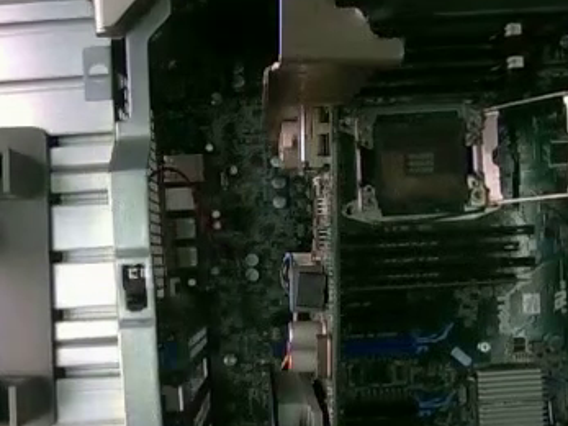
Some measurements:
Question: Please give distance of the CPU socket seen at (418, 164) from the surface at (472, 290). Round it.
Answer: ~9cm

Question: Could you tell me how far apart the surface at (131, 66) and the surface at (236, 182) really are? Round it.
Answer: ~14cm

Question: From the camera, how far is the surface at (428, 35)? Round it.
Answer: ~43cm

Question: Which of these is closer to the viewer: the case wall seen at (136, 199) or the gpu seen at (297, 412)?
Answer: The gpu

